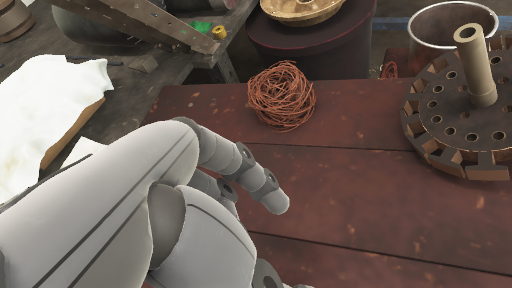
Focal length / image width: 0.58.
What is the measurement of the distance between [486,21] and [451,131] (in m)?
0.442

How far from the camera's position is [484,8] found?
570 millimetres

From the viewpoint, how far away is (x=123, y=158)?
0.284 feet

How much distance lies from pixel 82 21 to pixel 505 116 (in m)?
0.694

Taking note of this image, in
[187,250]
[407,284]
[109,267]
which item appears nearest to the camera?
[109,267]

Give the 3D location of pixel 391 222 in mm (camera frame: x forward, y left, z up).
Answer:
(275, -123, -72)

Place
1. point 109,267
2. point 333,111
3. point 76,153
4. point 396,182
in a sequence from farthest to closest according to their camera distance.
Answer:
point 76,153 → point 333,111 → point 396,182 → point 109,267

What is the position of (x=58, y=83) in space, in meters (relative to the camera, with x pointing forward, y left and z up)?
(0.496, 0.324, 0.099)

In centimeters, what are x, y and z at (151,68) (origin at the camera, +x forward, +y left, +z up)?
(58.1, 20.1, 14.5)

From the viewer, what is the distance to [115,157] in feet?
0.282

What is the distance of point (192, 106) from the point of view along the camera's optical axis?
1.493 ft

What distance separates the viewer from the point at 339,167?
32.3cm

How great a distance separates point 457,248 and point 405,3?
1.132 metres

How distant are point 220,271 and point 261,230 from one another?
226mm

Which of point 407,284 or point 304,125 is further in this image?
point 304,125

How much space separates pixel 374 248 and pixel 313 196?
75 mm

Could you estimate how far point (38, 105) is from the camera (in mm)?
470

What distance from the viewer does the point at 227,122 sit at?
413 millimetres

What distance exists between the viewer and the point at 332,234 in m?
0.284

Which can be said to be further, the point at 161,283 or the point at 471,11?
the point at 471,11

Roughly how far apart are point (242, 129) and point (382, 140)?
0.171m

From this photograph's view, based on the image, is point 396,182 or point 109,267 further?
point 396,182

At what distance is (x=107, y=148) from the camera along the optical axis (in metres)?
0.095
